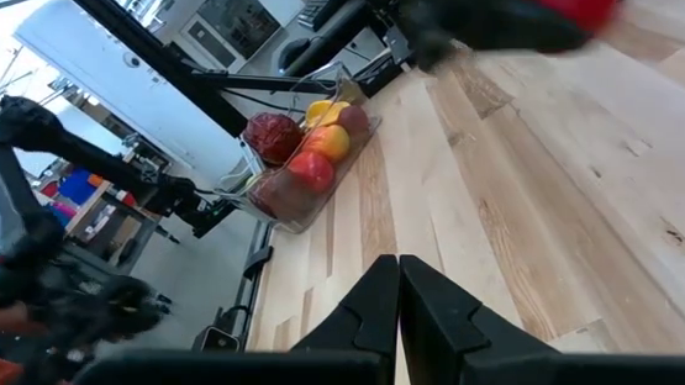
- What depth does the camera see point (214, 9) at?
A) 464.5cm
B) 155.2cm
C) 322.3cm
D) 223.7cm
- A) 464.5cm
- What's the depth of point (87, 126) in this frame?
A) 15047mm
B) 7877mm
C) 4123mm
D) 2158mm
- C) 4123mm
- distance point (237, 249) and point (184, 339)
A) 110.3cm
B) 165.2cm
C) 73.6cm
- C) 73.6cm
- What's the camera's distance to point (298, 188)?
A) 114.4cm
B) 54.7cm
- B) 54.7cm
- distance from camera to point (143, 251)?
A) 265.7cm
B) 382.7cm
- B) 382.7cm
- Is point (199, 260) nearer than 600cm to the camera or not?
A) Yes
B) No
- A) Yes
